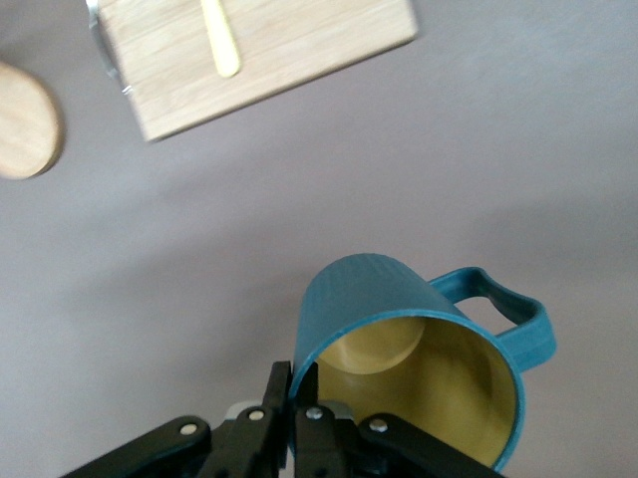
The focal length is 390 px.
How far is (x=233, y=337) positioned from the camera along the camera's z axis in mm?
517

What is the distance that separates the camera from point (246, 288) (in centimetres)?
50.0

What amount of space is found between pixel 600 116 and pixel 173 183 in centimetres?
48.7

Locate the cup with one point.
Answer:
(399,318)

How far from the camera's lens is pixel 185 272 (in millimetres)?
509

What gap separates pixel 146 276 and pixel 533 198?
0.49 meters

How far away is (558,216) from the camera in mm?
422

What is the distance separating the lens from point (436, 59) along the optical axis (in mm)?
410

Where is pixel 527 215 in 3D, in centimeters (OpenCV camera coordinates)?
(23.0, -2.8, 42.7)

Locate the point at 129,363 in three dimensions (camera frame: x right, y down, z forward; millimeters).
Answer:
(-279, 179, 556)

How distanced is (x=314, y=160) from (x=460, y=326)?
311 mm

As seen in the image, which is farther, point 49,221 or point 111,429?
point 111,429

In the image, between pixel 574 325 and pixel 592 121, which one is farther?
pixel 574 325

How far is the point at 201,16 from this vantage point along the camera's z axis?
1.387 feet

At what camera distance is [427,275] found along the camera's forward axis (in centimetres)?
45.9

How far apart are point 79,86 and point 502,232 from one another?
1.785ft

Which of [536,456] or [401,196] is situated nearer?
[401,196]

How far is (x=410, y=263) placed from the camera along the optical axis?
46.0 cm
